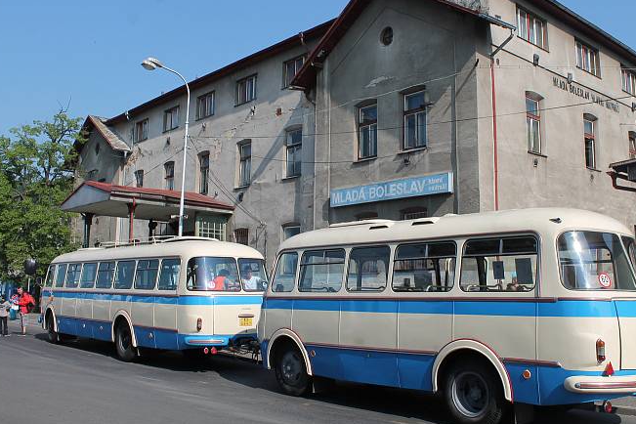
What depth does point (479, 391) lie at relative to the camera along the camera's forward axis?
8.21 meters

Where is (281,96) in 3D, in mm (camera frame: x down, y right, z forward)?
(-4451, -1385, 25968)

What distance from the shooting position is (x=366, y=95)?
20908 millimetres

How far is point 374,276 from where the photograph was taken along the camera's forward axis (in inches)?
384

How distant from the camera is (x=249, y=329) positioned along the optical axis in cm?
1383

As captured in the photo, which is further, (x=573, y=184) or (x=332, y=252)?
(x=573, y=184)

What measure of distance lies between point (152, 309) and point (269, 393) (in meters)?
4.42

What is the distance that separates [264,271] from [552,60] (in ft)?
38.7

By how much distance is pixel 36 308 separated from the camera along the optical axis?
35980 mm

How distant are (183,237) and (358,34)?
9708 millimetres

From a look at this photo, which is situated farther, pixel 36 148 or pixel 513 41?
pixel 36 148

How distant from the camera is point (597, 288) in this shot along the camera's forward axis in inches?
295

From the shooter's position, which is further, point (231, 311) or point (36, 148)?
point (36, 148)

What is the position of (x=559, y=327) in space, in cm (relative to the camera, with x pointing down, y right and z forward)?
(128, 267, 740)

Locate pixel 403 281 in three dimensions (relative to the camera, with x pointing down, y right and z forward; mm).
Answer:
(963, 1187, 9312)

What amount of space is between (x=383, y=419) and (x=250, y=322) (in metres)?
5.46

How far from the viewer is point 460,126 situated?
58.8 feet

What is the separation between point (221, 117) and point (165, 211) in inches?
183

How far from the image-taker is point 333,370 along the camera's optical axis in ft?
33.3

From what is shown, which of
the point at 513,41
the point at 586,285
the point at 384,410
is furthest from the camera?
the point at 513,41

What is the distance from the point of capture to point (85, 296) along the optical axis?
58.7ft

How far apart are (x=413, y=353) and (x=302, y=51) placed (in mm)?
18210

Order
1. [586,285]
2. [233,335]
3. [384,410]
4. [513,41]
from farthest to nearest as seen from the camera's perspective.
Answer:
[513,41] > [233,335] > [384,410] > [586,285]
